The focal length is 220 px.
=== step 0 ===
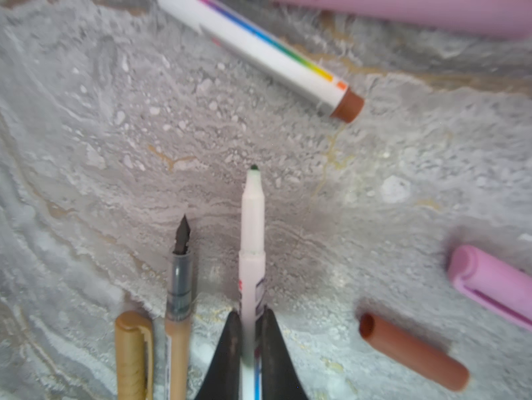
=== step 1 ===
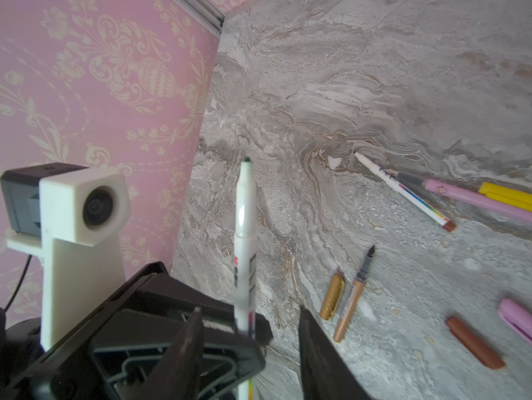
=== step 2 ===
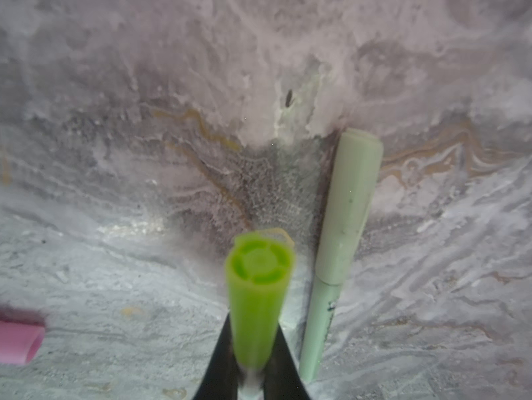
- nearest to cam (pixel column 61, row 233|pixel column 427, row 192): Pixel column 61, row 233
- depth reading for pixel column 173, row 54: 0.058 m
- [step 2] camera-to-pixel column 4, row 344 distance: 0.081 m
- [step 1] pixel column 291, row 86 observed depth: 0.398 m
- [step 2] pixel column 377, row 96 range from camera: 0.075 m
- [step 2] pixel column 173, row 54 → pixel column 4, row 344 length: 0.120 m
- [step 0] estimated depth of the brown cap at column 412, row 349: 0.097 m
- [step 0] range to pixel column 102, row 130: 0.089 m
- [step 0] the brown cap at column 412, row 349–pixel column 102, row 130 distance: 0.154 m
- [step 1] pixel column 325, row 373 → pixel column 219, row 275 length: 0.420 m
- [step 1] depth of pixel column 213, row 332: 0.108 m
